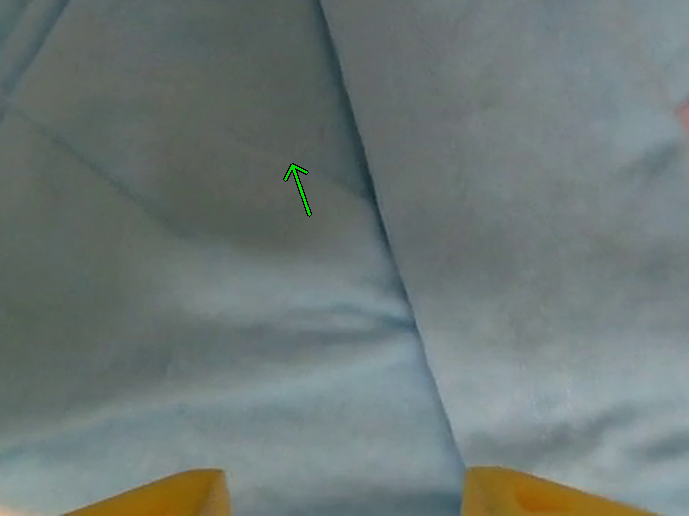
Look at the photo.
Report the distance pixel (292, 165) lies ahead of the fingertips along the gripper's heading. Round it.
0.05 m.
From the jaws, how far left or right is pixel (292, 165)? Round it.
0.01 m left.
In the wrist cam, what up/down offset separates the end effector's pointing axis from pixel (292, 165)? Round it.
0.03 m up.
